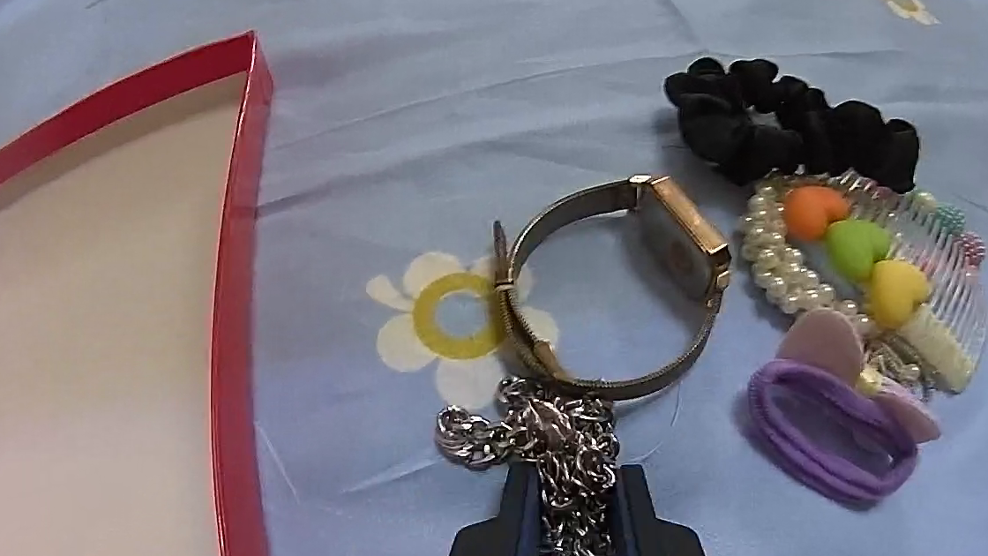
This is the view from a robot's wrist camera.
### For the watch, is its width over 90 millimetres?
nope

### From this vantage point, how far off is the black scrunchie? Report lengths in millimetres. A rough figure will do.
around 145 millimetres

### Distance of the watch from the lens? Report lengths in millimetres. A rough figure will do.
around 136 millimetres

